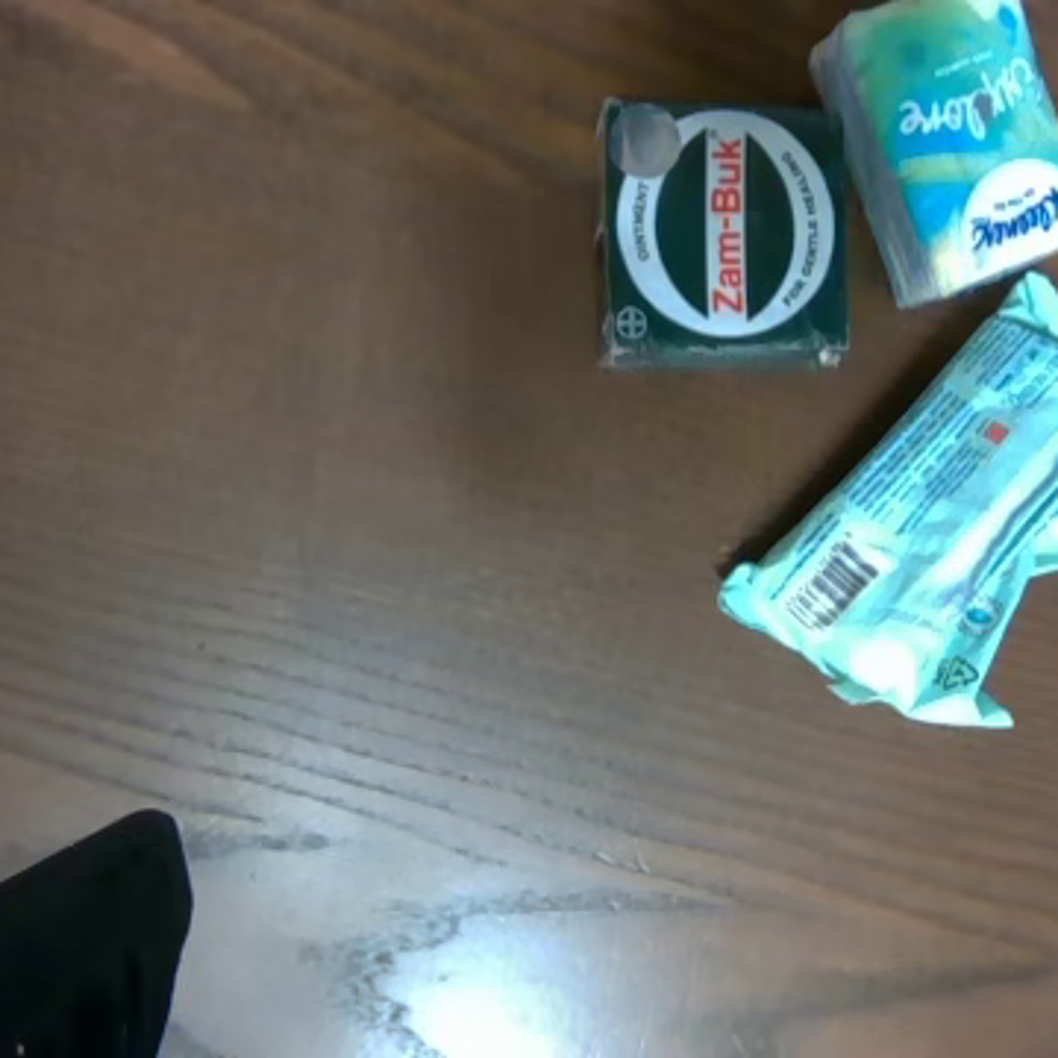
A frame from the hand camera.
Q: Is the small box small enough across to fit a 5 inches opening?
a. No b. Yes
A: b
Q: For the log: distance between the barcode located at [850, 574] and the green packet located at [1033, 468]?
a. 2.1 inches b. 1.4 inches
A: a
